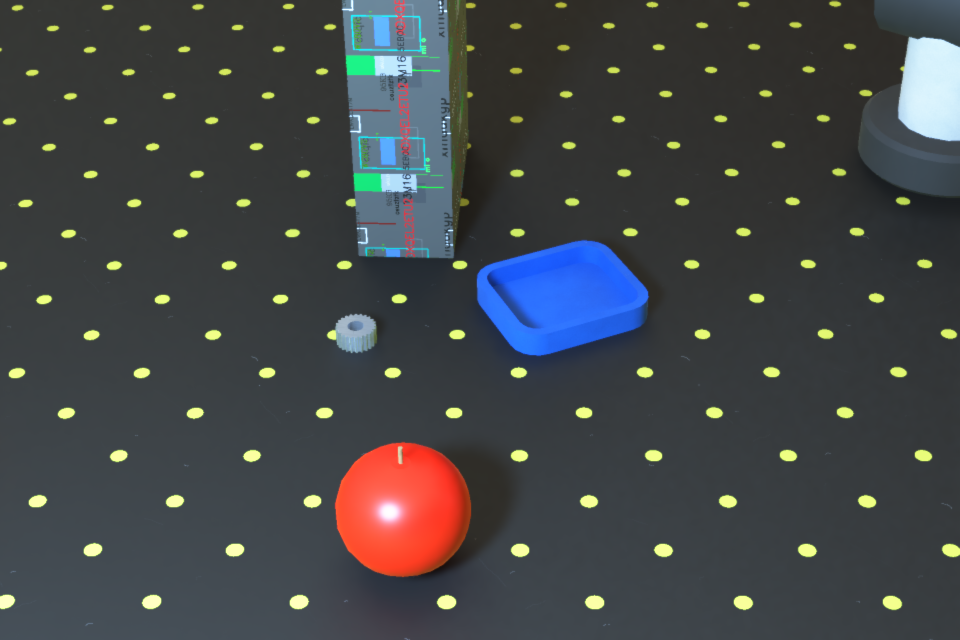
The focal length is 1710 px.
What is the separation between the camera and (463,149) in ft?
4.079

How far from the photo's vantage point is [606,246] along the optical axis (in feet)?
3.771

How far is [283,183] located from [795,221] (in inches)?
14.58

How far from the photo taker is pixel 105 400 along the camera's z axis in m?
1.050

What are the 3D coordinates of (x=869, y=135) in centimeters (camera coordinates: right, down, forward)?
(28.3, -13.4, 123.9)

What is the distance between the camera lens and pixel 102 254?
46.37 inches

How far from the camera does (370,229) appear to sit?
1158 mm

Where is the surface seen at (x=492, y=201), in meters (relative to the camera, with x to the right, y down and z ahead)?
(0.009, -0.085, 1.226)

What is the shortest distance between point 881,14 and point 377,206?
1.238ft

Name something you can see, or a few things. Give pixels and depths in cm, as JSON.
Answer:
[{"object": "gear", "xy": [356, 333], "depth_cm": 108.2}]

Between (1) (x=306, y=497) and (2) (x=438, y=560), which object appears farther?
(1) (x=306, y=497)

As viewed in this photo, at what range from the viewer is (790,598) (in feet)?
2.981

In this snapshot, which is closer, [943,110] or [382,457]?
[382,457]

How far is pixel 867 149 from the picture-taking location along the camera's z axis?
1246mm

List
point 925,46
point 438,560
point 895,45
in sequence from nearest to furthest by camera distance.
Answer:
point 438,560 < point 925,46 < point 895,45

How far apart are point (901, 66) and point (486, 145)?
0.357 metres

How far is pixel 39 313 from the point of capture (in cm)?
112.3

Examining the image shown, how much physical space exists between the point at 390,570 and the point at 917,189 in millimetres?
534
